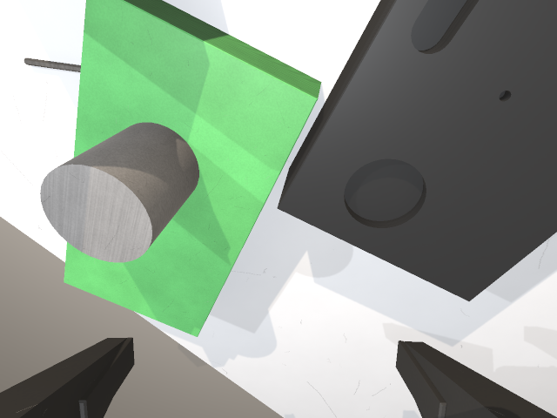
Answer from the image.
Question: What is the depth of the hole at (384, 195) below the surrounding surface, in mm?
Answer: 6mm

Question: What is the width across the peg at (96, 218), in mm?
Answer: 47mm

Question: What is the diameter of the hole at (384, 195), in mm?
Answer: 37mm

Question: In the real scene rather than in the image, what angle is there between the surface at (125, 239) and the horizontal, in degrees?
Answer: 0 deg

